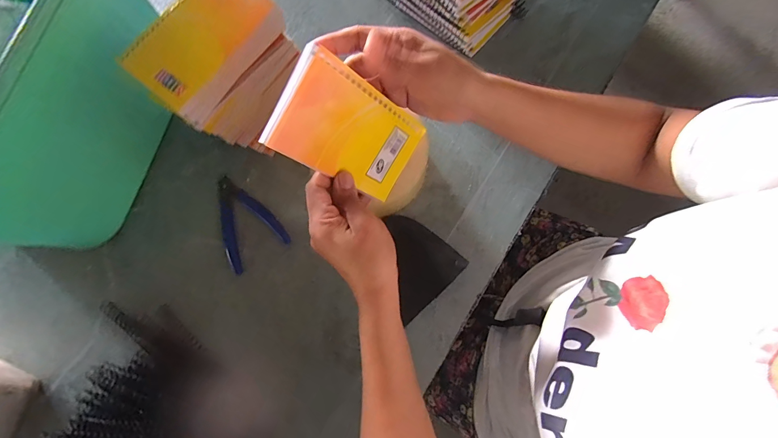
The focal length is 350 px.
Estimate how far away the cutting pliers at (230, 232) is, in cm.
41.5
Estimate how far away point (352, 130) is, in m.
0.289
